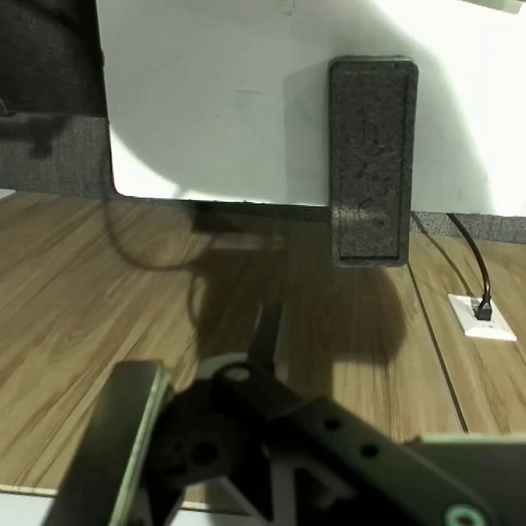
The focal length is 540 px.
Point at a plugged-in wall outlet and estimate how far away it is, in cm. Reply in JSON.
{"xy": [486, 328], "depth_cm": 90.8}
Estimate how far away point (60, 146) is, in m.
1.313
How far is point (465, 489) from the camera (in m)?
0.074
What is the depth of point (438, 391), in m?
0.719
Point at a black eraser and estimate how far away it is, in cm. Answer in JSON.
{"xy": [373, 161], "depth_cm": 32.9}
